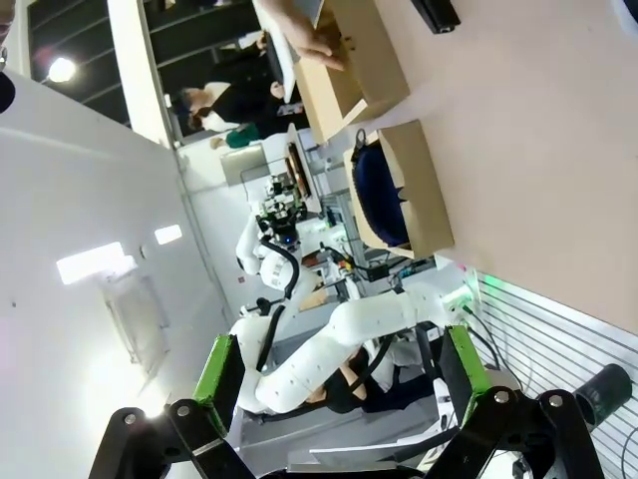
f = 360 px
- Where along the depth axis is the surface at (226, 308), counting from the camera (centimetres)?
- The depth is 592.1 cm.
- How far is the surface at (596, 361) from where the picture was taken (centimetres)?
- Its depth is about 48.5 cm.
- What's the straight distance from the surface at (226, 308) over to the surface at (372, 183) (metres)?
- I'd say 5.593 m.
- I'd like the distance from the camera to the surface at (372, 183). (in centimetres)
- That's 71.1 cm.
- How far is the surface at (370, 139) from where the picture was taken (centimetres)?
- I'd estimate 64.9 cm.
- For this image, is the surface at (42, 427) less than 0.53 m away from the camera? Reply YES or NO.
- NO.
